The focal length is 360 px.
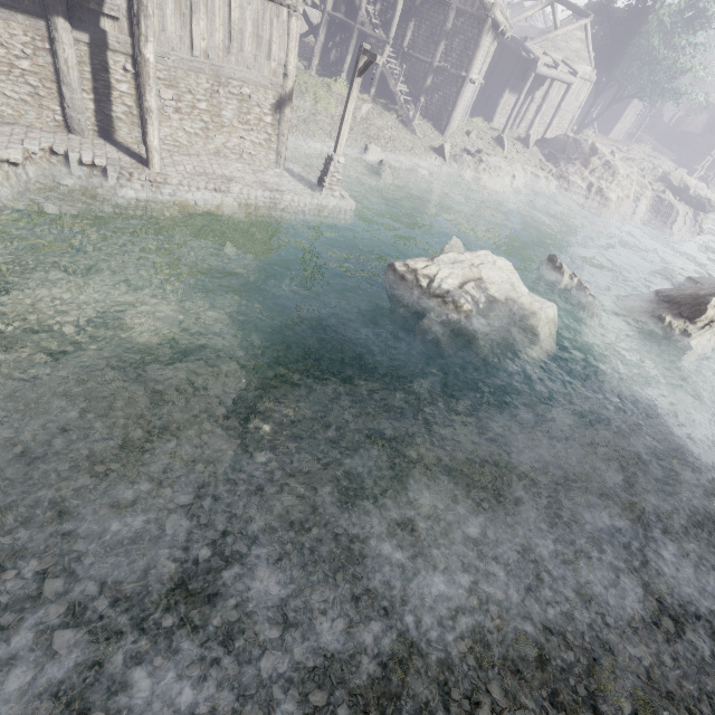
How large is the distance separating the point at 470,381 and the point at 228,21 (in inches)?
556

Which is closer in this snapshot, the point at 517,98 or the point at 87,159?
the point at 87,159

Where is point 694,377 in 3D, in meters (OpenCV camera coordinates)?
(14.21, 0.82, 15.08)

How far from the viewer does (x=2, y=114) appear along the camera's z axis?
435 inches

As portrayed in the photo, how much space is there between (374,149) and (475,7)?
35.8 ft

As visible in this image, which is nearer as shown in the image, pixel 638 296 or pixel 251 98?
pixel 251 98

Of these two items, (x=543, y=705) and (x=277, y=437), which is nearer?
(x=543, y=705)

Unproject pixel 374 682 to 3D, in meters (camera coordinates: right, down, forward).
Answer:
(0.23, 4.36, 4.80)

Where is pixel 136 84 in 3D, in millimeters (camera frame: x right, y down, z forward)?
(-7358, -9109, 11922)

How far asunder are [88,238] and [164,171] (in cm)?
358

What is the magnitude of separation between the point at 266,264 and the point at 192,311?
3.43m

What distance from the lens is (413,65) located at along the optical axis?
79.1ft

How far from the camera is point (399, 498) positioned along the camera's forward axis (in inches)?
281

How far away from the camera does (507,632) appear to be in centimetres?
561

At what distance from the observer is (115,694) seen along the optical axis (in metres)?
4.23

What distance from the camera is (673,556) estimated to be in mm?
7445

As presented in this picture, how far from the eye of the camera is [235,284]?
35.9 ft

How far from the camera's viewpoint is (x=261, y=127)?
14500 mm

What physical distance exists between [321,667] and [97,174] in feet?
46.9

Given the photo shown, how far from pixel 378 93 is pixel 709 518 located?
29552 millimetres

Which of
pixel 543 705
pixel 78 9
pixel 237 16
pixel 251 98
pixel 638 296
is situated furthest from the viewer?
pixel 638 296

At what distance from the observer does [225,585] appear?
5.33 metres

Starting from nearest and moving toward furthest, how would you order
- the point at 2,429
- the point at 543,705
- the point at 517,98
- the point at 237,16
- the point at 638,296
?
the point at 543,705 → the point at 2,429 → the point at 237,16 → the point at 638,296 → the point at 517,98
